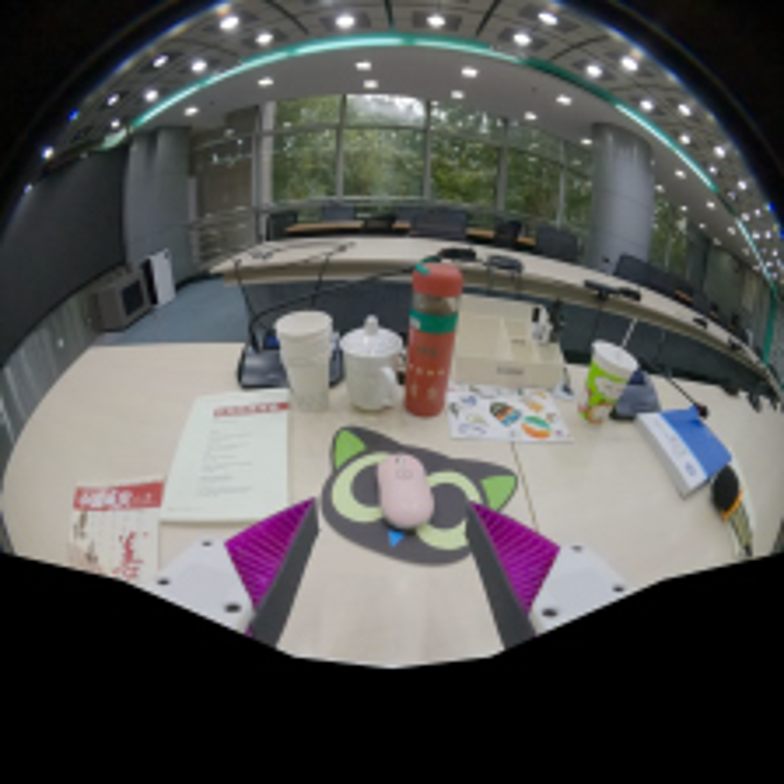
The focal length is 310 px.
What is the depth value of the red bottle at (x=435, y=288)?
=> around 36.1 cm
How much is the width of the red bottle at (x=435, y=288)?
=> around 5.6 cm
